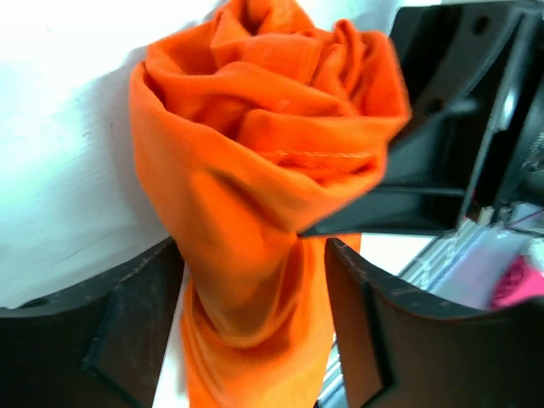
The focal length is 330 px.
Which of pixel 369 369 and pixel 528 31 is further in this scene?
pixel 528 31

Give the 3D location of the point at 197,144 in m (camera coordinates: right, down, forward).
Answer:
(-0.019, -0.017, 0.091)

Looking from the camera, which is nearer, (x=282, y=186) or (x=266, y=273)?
(x=282, y=186)

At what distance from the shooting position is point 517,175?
0.507 feet

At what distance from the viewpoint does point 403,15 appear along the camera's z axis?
0.17 meters

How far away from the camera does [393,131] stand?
0.348 ft

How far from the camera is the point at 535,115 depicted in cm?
13.8

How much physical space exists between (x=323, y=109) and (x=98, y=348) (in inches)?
3.43

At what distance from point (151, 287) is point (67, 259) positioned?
0.148 feet

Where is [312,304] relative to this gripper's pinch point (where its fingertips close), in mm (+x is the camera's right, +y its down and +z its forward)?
(27, 29, 7)

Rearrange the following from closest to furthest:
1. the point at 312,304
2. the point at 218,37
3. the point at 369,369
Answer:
the point at 369,369 → the point at 218,37 → the point at 312,304

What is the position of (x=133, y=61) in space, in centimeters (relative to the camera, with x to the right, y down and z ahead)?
(-4.8, -5.2, 11.9)

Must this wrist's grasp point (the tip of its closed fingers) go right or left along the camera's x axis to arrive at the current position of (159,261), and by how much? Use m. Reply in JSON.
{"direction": "left", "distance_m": 0.033}

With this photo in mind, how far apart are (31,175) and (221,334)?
0.09 metres

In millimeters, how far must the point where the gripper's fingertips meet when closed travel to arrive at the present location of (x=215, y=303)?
32

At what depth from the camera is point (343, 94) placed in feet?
0.36

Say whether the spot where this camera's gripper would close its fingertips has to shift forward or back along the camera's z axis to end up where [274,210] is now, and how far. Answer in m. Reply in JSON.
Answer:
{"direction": "back", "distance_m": 0.044}

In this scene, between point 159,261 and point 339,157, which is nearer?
point 339,157

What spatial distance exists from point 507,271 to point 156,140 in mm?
986

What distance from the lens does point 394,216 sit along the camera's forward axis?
168 mm

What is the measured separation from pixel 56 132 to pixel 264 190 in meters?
0.07

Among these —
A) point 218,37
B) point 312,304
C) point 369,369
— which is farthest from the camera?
point 312,304

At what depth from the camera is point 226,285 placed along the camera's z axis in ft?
0.40

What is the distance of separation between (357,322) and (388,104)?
7.1cm

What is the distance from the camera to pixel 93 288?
0.289 feet

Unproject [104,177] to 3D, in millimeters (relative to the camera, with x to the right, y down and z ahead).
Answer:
(-62, -12, 128)

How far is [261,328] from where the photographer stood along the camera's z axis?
0.14 m
